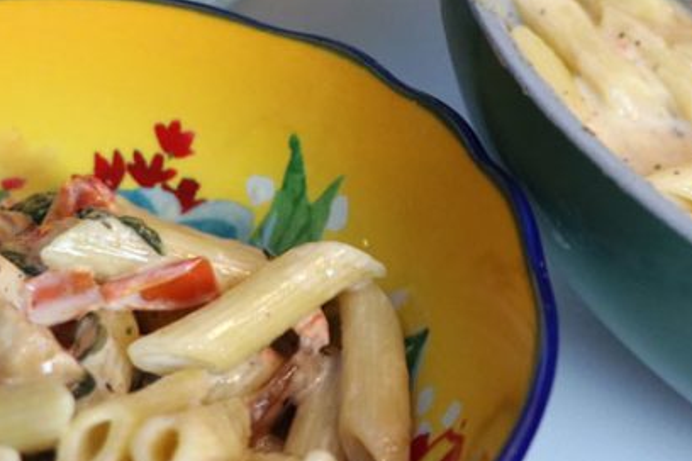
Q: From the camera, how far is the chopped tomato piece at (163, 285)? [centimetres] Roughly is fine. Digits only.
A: 46
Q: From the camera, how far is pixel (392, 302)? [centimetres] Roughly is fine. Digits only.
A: 48
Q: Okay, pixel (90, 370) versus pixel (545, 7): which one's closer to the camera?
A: pixel (90, 370)
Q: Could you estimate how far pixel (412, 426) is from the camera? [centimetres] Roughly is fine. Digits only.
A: 45
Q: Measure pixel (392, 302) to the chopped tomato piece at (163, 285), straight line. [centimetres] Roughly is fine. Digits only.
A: 4
